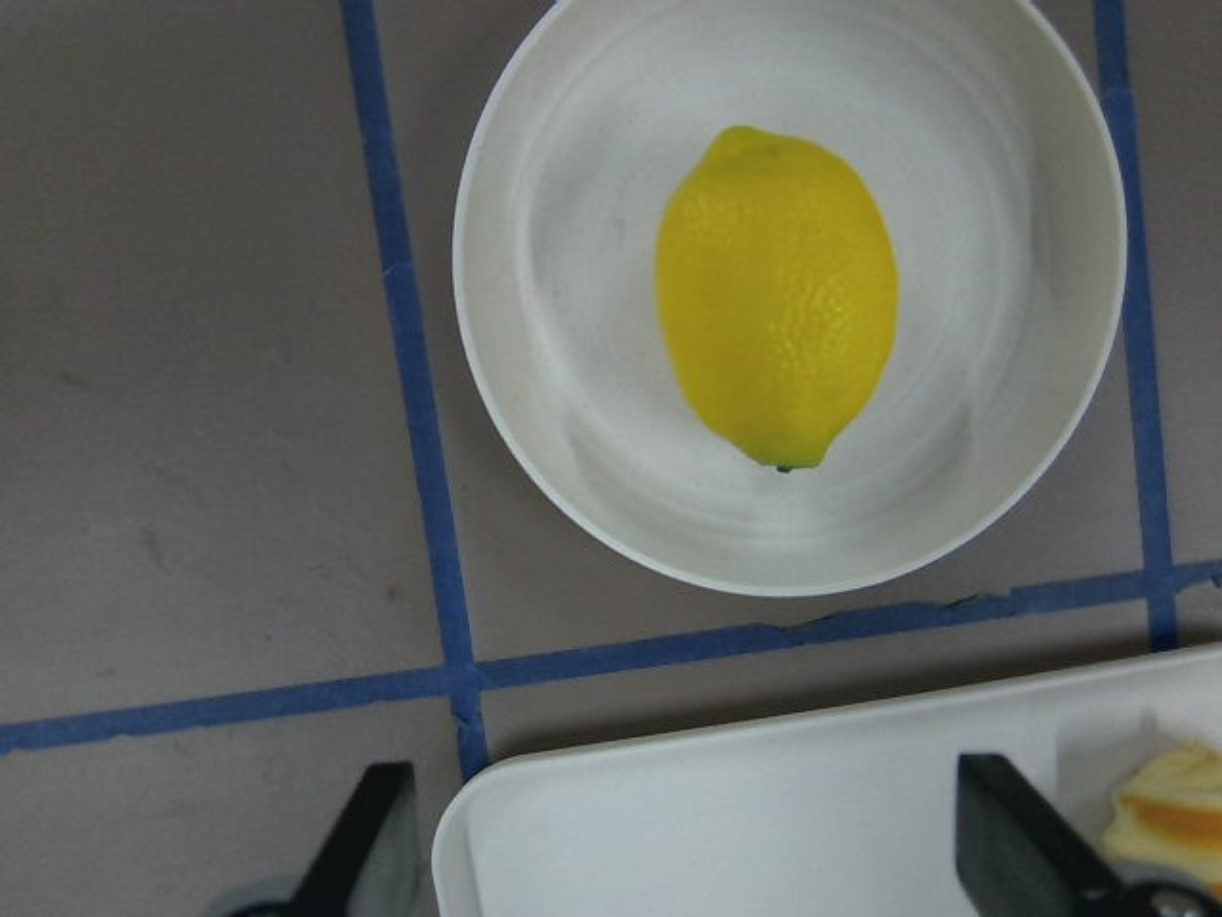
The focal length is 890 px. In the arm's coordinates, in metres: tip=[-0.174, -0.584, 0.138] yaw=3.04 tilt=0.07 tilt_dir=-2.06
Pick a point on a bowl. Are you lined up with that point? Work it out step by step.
Bowl: at (957, 104)
Going straight down, the gripper lands at: (641, 615)
Error right in the image ≈ 0.101 m
Error up in the image ≈ 0.160 m
Image right, in the arm's axes = (cos(yaw), sin(yaw)) = (cos(3.04), sin(3.04)) = (-0.995, 0.101)
Image up, in the arm's axes = (-sin(yaw), cos(yaw)) = (-0.101, -0.995)
Move = error right × image right + error up × image up = 0.101 × (-0.995, 0.101) + 0.160 × (-0.101, -0.995) = (-0.117, -0.149) m
Goal = tip + move = (-0.174, -0.584) + (-0.117, -0.149) = (-0.291, -0.733) m
Length of the move = √((-0.117)² + (-0.149)²) = 0.189 m
Lined up (within 0.02 m)? 0.189 ≥ 0.02, so no
